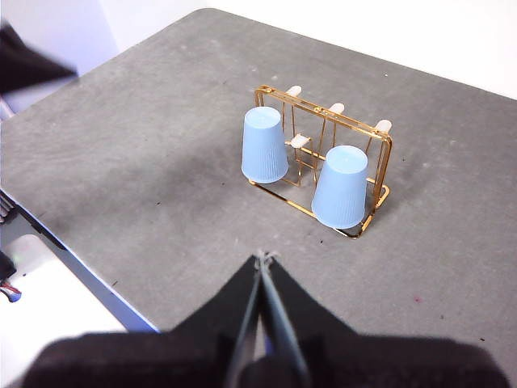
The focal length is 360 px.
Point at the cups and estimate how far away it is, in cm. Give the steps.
Pixel: (264, 145)
Endpoints: (265, 107), (265, 183)
Size in pixels = 183 - 107 = 76 px
Actual size ≈ 12.1 cm
Distance = focal length * actual size / size in pixels = 360 * 12.1 / 76 = 57.3 cm
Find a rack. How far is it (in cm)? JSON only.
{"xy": [384, 161], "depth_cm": 50.4}
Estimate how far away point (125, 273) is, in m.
0.57
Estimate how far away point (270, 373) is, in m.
0.10
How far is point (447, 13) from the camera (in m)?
0.72
